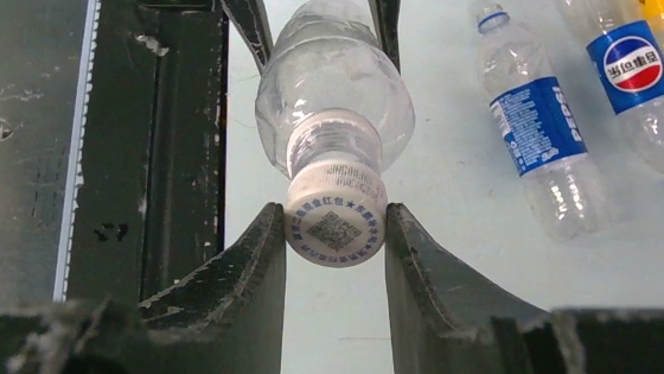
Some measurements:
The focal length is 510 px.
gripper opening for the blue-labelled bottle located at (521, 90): 6.1 cm.
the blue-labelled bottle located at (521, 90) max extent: 23.7 cm.
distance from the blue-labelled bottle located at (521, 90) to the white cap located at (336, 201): 37.4 cm.
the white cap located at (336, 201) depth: 13.1 cm.
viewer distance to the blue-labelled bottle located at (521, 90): 46.0 cm.
